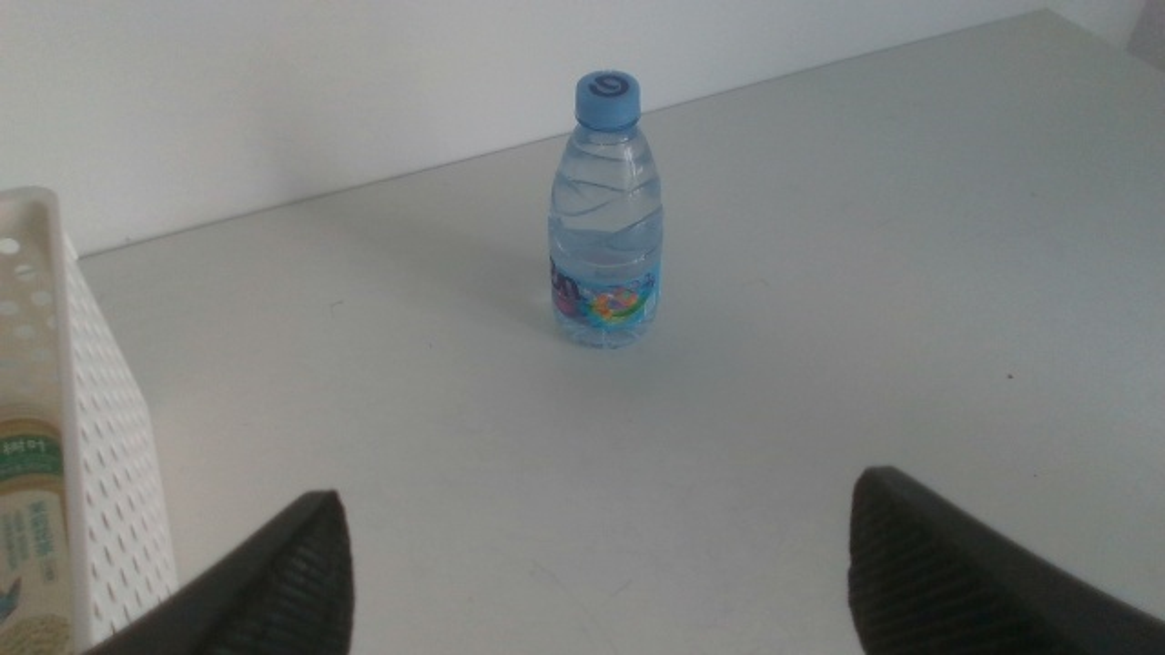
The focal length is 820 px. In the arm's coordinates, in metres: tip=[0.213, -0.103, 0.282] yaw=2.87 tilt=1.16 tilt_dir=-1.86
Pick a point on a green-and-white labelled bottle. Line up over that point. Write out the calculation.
Green-and-white labelled bottle: pixel (22, 528)
Going straight down, the gripper lands: below the picture
Offset right in the picture ≈ -0.235 m
Offset up in the picture ≈ 0.130 m
Picture right, in the arm's axes = (cos(yaw), sin(yaw)) = (cos(2.87), sin(2.87)) = (-0.963, 0.268)
Picture up, in the arm's axes = (-sin(yaw), cos(yaw)) = (-0.268, -0.963)
Move = offset right × picture right + offset up × picture up = -0.235 × (-0.963, 0.268) + 0.130 × (-0.268, -0.963) = (0.191, -0.188) m
New position = tip + move = (0.213, -0.103) + (0.191, -0.188) = (0.404, -0.291) m
Length of the move = √(0.191² + (-0.188)²) = 0.268 m
Lined up already (within 0.02 m)? 0.268 ≥ 0.02, so no
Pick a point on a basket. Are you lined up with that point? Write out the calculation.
Basket: pixel (110, 419)
Going straight down, the gripper lands: below the picture
Offset right in the picture ≈ -0.202 m
Offset up in the picture ≈ 0.166 m
Picture right, in the arm's axes = (cos(yaw), sin(yaw)) = (cos(2.87), sin(2.87)) = (-0.963, 0.268)
Picture up, in the arm's axes = (-sin(yaw), cos(yaw)) = (-0.268, -0.963)
Move = offset right × picture right + offset up × picture up = -0.202 × (-0.963, 0.268) + 0.166 × (-0.268, -0.963) = (0.150, -0.214) m
New position = tip + move = (0.213, -0.103) + (0.150, -0.214) = (0.363, -0.317) m
Length of the move = √(0.150² + (-0.214)²) = 0.261 m
Lined up (within 0.02 m)? 0.261 ≥ 0.02, so no
